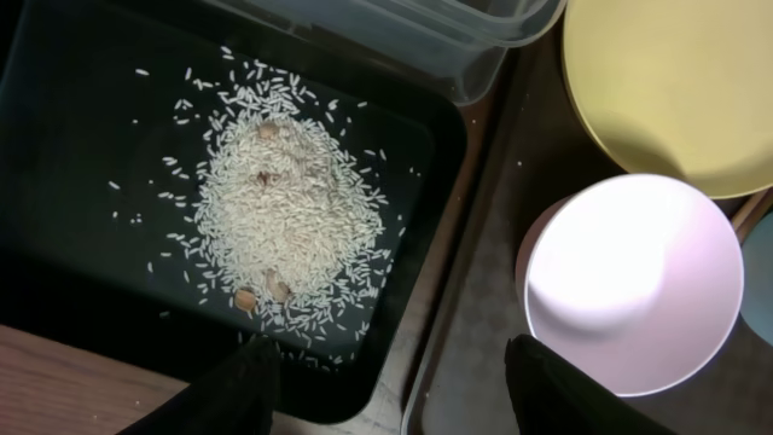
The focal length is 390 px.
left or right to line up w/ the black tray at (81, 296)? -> left
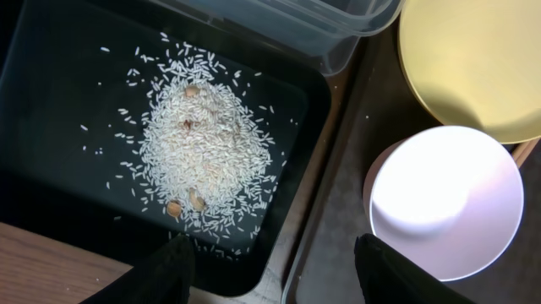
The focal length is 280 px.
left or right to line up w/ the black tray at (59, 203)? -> left
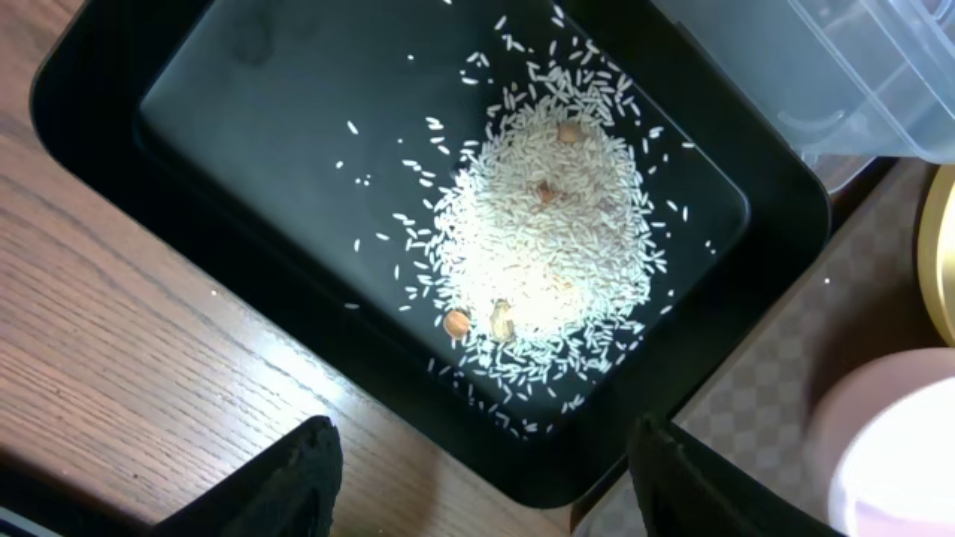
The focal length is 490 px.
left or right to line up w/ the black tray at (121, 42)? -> left
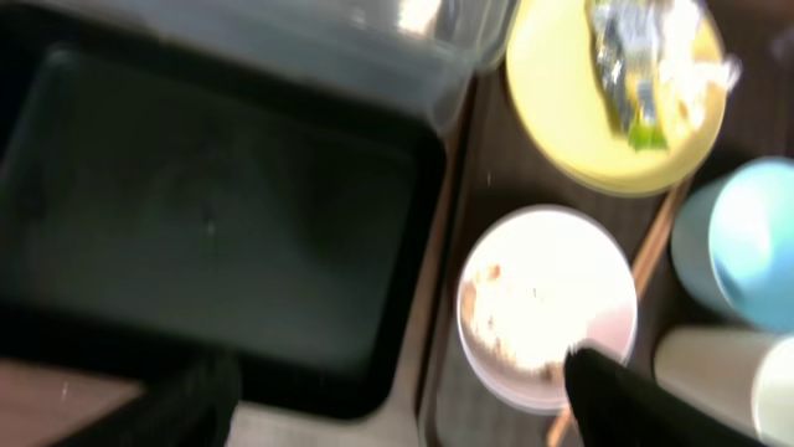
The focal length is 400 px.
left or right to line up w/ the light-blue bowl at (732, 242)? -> right
